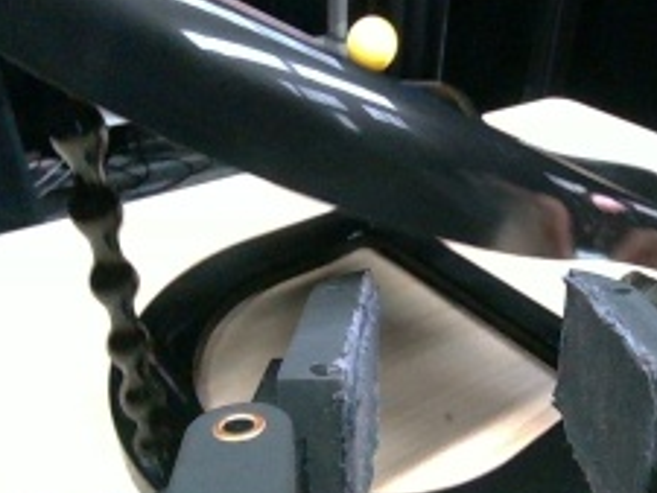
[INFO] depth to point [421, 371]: 34.5 centimetres
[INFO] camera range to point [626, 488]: 7.5 centimetres
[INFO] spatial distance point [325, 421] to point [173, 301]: 32.0 centimetres
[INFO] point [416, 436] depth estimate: 30.7 centimetres
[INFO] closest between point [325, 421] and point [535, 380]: point [325, 421]
